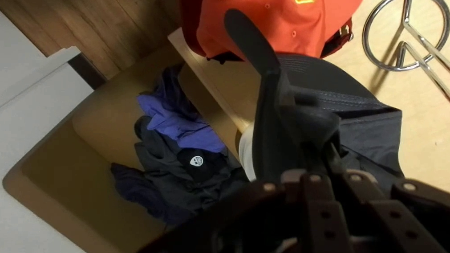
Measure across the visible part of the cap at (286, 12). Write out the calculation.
Actual size ~ 26.6 cm
Edges: (181, 12), (353, 12)
Apparent size = 353 - 181 = 172 px
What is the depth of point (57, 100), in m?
1.246
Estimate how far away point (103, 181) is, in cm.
111.4
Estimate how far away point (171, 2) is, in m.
1.295
